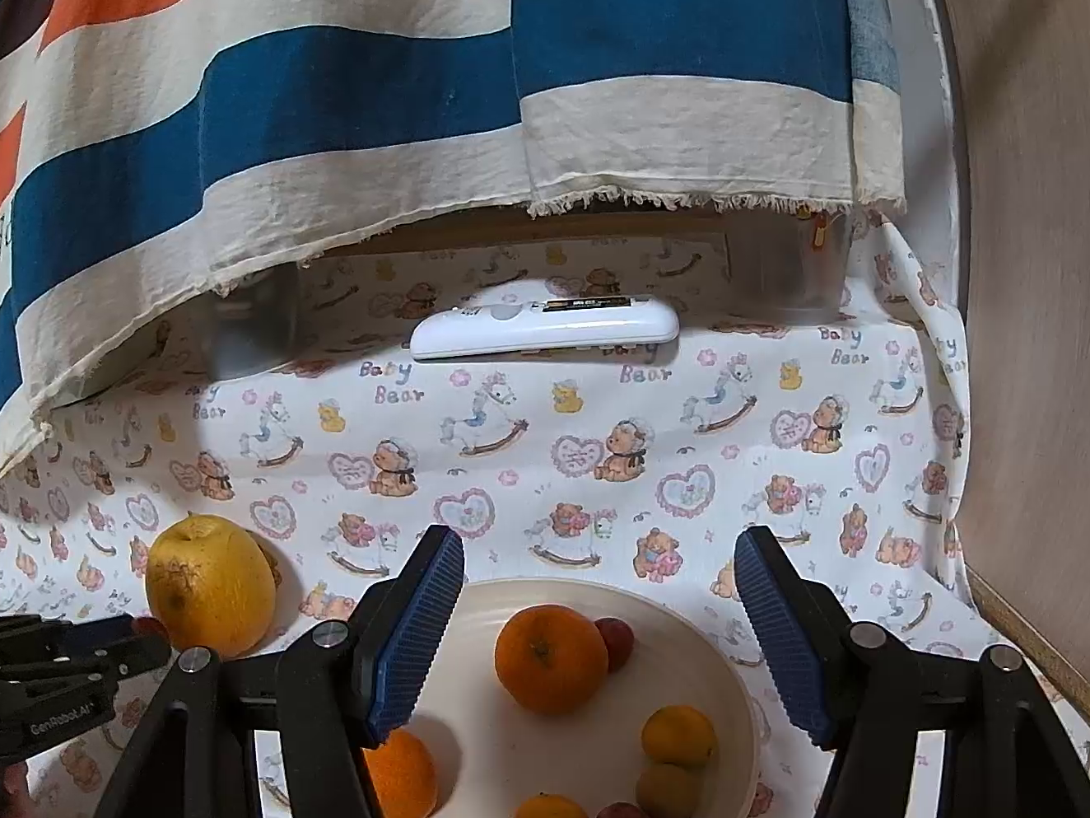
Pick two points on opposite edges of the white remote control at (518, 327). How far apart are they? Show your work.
Actual span ≈ 13.9 cm
Opposite edges: (411, 335), (676, 316)
Span in the image = sqrt((676 - 411)^2 + (335 - 316)^2) = 266 px
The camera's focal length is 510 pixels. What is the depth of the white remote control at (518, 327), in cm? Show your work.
Distance from the camera = focal length * actual span / span in the image = 510 * 13.9 / 266 = 26.7 cm
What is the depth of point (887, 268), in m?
0.305
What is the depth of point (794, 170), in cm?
18.8
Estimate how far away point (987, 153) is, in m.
0.220
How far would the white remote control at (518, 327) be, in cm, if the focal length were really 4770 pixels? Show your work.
Distance from the camera = focal length * actual span / span in the image = 4770 * 13.9 / 266 = 249.3 cm
